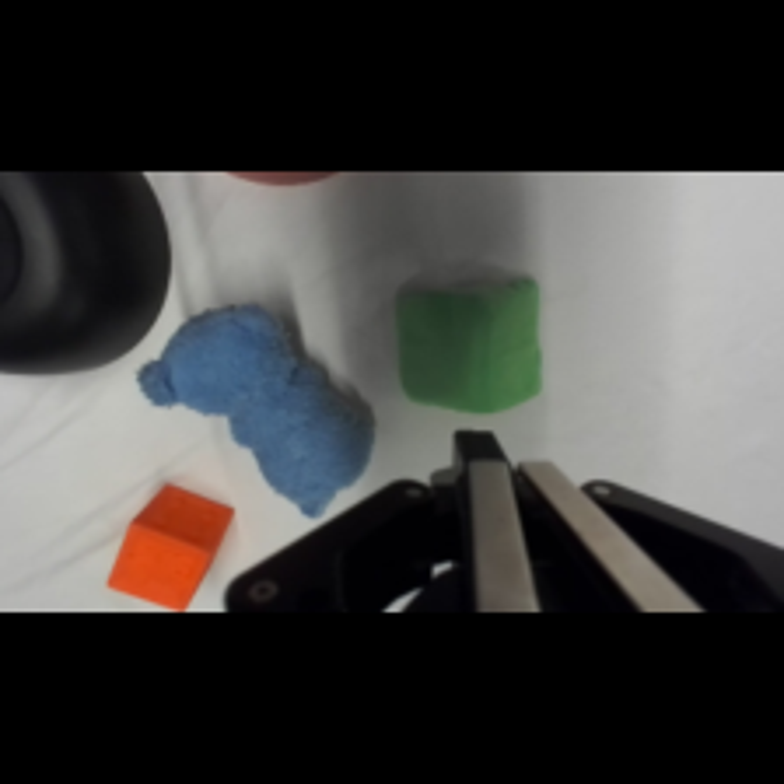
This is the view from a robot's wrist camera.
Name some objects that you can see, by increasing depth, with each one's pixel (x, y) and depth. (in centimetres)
1. black bowl: [85, 264], 23.8 cm
2. blue plush toy: [309, 442], 26.2 cm
3. green block: [463, 351], 26.3 cm
4. orange cube: [169, 551], 28.5 cm

